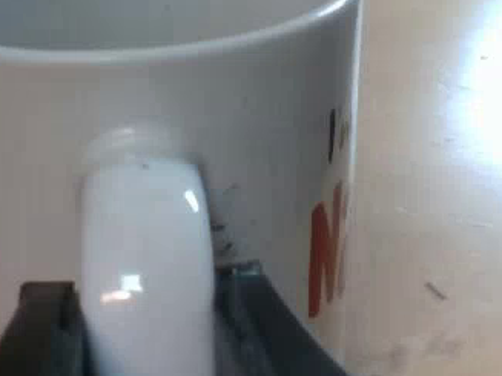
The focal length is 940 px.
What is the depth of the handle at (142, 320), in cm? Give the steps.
Actual size ~ 1.4 cm
Endpoints: (87, 321), (213, 319)
Size in the image = sqrt((213 - 87)**2 + (321 - 319)**2) = 126 px
Depth = focal length * actual size / size in the image = 940 * 1.4 / 126 = 10.4 cm
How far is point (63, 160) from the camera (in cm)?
13.5
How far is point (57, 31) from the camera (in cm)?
19.2
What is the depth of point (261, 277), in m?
0.11
